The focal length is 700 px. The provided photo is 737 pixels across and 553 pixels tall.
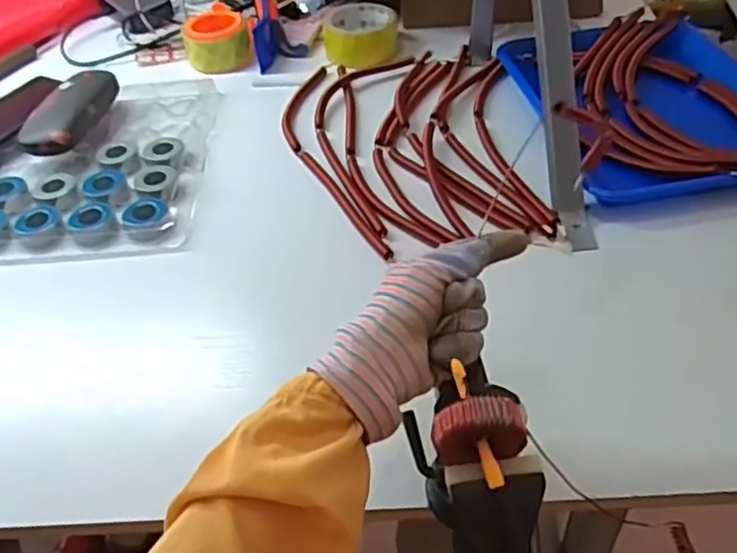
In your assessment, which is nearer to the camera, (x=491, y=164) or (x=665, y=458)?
(x=665, y=458)

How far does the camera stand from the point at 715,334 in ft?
1.96

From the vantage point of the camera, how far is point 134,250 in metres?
0.68

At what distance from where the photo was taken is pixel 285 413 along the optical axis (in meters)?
0.37

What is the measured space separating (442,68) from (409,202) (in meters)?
0.26

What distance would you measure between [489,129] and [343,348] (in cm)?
45.1

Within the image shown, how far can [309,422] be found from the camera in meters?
0.37

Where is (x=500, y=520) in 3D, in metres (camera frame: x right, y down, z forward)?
(0.069, 0.129, 0.366)

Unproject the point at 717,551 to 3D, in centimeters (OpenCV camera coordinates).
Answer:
(65.5, 51.6, 130.1)

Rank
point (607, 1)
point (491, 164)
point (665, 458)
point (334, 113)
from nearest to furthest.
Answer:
point (665, 458) → point (491, 164) → point (334, 113) → point (607, 1)

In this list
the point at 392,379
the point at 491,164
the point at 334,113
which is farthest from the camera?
the point at 334,113

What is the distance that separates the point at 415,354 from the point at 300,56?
2.050ft

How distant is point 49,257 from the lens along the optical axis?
2.213 ft

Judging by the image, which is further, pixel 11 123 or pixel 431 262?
pixel 11 123

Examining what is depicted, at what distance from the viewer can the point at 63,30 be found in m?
1.00

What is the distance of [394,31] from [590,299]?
454 mm

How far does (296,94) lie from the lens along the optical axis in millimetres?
841

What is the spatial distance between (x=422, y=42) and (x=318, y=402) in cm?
68.6

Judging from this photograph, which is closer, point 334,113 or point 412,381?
point 412,381

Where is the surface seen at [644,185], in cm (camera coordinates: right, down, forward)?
(26.2, -8.6, 66.4)

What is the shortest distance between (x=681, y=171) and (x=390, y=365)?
416mm

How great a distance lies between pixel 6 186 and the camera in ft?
2.40

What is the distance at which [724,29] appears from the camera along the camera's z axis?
7.509ft
